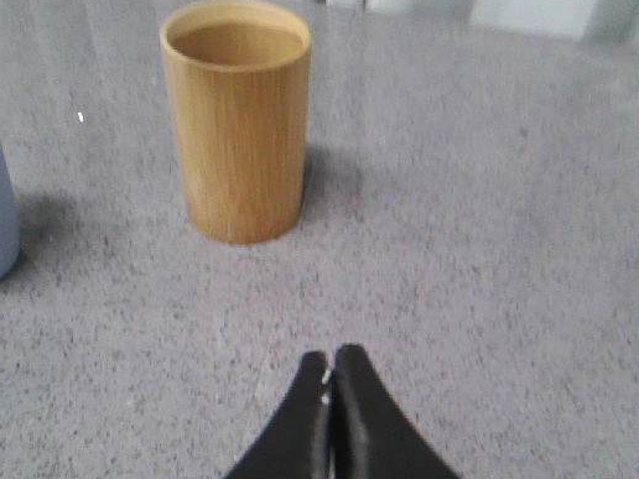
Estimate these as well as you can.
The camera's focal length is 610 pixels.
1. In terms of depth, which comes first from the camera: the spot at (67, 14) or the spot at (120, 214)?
The spot at (120, 214) is closer to the camera.
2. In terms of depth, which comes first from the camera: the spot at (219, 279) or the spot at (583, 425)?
The spot at (583, 425) is closer to the camera.
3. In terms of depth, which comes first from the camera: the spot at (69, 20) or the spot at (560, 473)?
The spot at (560, 473) is closer to the camera.
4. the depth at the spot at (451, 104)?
It's roughly 54.5cm from the lens.
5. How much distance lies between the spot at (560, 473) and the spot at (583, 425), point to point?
It's about 3.3cm.
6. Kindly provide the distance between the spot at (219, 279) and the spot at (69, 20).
Straight line: 36.7cm.
